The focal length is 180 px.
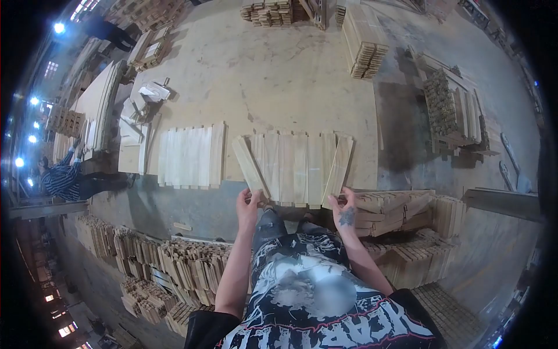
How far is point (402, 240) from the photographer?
1.06m

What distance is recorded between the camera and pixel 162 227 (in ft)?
5.19

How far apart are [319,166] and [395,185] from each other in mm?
1140

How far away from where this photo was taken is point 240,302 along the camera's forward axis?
363mm

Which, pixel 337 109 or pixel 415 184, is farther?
pixel 415 184

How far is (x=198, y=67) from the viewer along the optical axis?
62.1cm

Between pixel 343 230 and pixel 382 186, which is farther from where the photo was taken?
pixel 382 186

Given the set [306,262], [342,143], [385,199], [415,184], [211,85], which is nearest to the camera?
[306,262]

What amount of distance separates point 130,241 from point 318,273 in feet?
7.09

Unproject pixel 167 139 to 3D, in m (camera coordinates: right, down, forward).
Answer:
(-0.469, -0.166, 0.641)

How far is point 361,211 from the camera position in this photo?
103.8 cm

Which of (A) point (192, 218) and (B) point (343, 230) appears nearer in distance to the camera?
(B) point (343, 230)

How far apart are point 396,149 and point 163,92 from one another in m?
1.69

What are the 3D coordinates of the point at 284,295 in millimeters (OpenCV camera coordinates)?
(13, 221, 283)

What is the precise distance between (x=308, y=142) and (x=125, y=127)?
905 millimetres

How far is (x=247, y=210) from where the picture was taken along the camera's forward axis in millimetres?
509

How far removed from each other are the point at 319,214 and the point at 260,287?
3.396ft

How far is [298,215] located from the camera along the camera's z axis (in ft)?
4.46

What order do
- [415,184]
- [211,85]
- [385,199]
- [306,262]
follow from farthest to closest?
[415,184]
[385,199]
[211,85]
[306,262]

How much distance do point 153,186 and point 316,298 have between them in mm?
1938

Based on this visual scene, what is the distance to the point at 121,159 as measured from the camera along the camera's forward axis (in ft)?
2.29

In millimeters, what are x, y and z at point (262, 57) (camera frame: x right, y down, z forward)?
(-60, -475, 587)

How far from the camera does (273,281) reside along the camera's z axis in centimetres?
38.1
